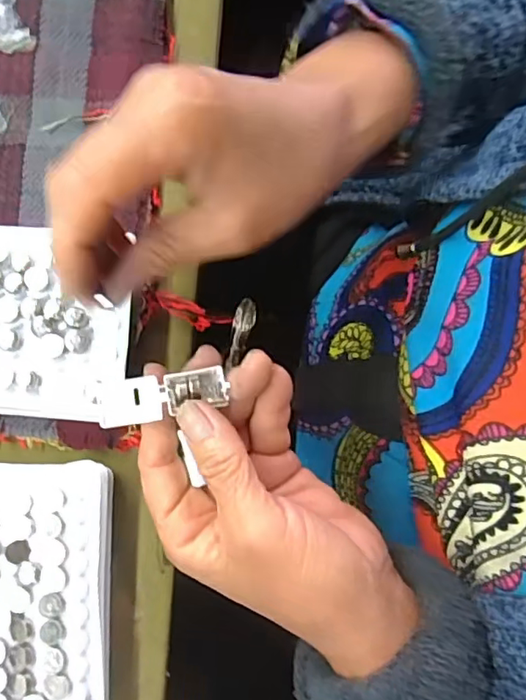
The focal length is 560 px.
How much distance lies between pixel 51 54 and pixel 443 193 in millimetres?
221

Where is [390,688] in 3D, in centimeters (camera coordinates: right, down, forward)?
(4.5, 12.7, 20.8)

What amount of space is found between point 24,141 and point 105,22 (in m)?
0.08

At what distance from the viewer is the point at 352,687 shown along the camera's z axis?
216 millimetres

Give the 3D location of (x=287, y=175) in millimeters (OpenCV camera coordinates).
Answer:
(6, -61, 211)

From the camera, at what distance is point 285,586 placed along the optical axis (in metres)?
0.21

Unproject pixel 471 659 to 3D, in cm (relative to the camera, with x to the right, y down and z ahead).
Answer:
(7.6, 11.9, 22.0)

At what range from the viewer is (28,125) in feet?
0.98

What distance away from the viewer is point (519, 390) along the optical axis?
249mm

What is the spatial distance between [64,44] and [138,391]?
0.21m

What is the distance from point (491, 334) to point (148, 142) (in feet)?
0.53

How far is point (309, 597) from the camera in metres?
0.21

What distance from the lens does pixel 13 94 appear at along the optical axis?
300mm

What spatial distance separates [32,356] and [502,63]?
0.25 m

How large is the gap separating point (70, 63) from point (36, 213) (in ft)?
0.30

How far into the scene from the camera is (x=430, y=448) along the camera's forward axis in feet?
0.94

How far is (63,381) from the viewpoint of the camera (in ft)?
0.83

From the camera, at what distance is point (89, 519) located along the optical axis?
0.25m
